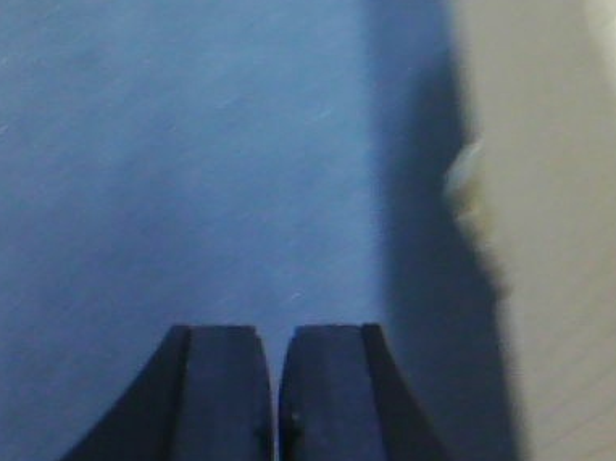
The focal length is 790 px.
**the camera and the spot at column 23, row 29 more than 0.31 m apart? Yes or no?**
Yes

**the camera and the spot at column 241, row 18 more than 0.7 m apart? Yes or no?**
No

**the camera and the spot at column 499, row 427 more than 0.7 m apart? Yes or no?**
No

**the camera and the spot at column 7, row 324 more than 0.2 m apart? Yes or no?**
Yes

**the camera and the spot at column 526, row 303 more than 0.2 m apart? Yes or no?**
Yes

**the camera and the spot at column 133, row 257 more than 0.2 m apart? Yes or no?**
Yes

